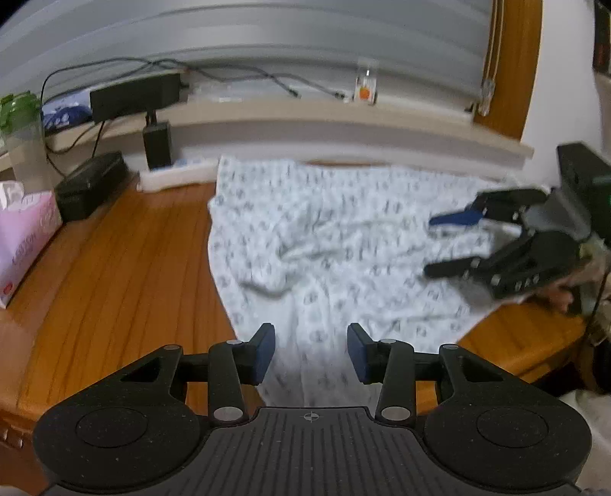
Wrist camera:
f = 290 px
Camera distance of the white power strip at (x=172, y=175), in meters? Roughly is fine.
Around 0.37 meters.
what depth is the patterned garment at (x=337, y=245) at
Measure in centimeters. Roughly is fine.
26 centimeters from the camera.
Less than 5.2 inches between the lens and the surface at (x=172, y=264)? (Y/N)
N
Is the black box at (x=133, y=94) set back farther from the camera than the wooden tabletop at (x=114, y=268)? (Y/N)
Y
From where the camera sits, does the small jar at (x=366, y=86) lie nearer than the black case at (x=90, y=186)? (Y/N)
N
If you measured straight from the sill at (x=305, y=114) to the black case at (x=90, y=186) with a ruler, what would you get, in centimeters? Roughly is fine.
About 33 centimeters, straight-line.
